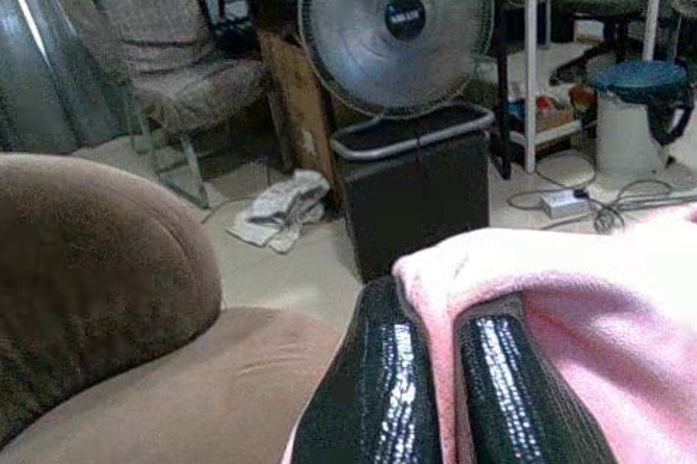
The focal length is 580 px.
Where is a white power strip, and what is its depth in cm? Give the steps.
Pixel: (559, 204)
Edge pixels: (543, 208), (586, 199)
Size in pixels = √((586 − 543)² + (208 − 199)²) = 44 px
True size ≈ 12.2 cm
Depth = focal length × true size / size in pixels = 580 × 12.2 / 44 = 160.8 cm
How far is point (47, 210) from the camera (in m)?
0.655
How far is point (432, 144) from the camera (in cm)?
138.0
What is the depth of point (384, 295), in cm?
8.2
